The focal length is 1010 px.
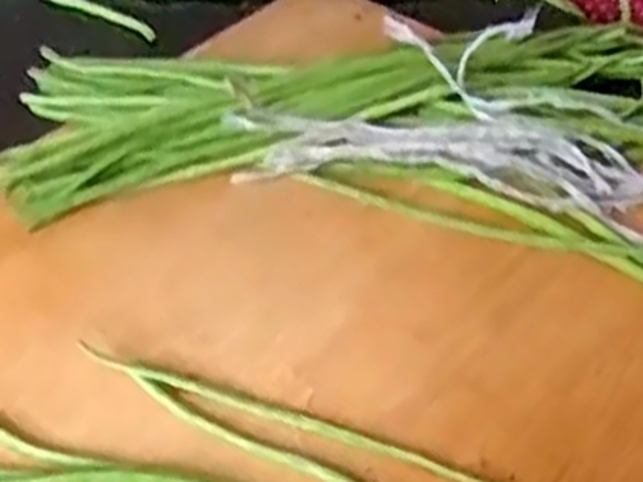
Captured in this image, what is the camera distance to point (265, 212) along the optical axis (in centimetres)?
57.5

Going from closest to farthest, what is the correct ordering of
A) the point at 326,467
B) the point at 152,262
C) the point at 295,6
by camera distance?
the point at 326,467 → the point at 152,262 → the point at 295,6

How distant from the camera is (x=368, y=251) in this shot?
55.6 centimetres

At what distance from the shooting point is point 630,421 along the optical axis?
18.27 inches

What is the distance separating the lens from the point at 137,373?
1.603ft

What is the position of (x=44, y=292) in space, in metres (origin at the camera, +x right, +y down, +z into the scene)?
(-0.143, 0.027, 0.532)

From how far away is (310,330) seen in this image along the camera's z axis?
51.4 centimetres

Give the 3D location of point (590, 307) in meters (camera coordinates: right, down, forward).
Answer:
(0.137, 0.034, 0.512)

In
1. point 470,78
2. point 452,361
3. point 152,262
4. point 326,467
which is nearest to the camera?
point 326,467

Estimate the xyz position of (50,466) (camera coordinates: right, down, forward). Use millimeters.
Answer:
(-121, 100, 453)

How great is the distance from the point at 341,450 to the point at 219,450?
5.6 centimetres

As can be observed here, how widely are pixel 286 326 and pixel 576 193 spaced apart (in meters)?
0.178

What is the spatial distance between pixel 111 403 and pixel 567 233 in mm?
254

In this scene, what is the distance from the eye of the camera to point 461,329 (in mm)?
511

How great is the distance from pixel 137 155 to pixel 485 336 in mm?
225

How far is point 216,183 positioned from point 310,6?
0.610ft

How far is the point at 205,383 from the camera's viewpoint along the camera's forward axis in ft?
1.613

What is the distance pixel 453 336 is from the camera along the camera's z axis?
0.509m

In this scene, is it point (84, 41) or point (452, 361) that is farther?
point (84, 41)

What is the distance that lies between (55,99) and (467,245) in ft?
0.909

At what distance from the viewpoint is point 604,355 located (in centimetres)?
48.9

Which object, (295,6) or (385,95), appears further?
(295,6)

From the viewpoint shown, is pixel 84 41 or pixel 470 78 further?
pixel 84 41
